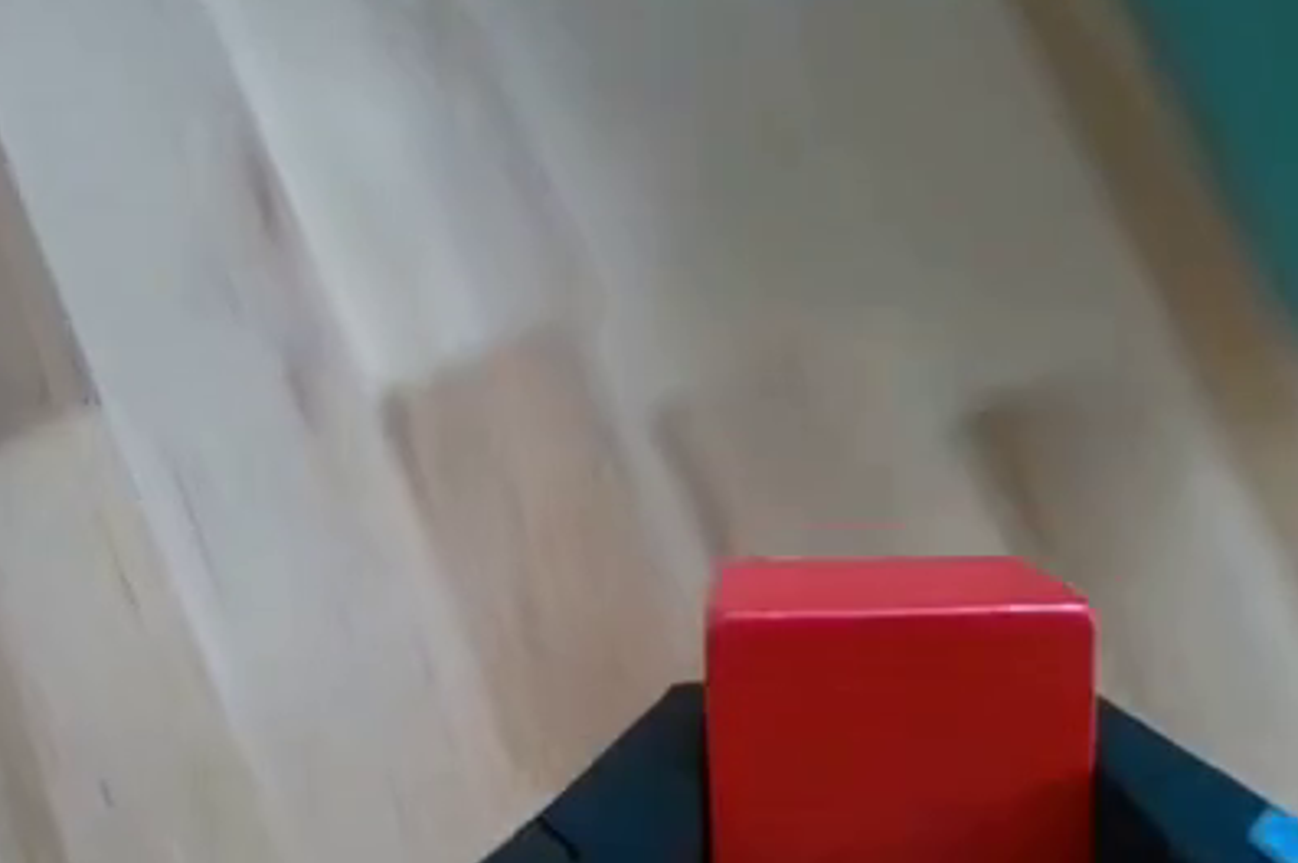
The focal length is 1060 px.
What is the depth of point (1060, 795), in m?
0.084
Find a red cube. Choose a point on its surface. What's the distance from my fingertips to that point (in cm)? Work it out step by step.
Where the fingertips would meet: pixel (870, 728), depth: about 10.9 cm
Red cube: pixel (897, 668), depth: about 8.4 cm
Ahead = object depth - fingertip depth = 8.4 - 10.9 = -2.5 cm
Right of the fingertips: about 0.0 cm
Down from the fingertips: about -0.9 cm
Distance = sqrt(ahead^2 + right^2 + down^2) = sqrt((-2.5)^2 + 0.0^2 + (-0.9)^2) = 2.7 cm
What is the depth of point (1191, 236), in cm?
19.4
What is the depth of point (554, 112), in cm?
19.4
